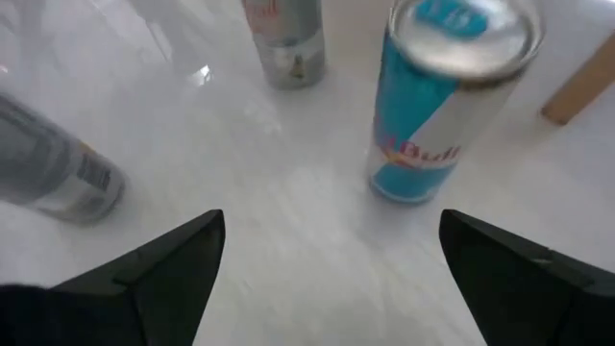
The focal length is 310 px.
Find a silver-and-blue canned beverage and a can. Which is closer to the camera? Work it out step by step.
Silver-and-blue canned beverage: at (462, 44), depth: about 10.8 cm
Can: at (284, 20), depth: about 20.9 cm
Depths: 10.8 < 20.9
Closer: silver-and-blue canned beverage
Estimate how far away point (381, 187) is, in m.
0.207
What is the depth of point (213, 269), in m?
0.093
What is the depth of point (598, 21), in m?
0.267
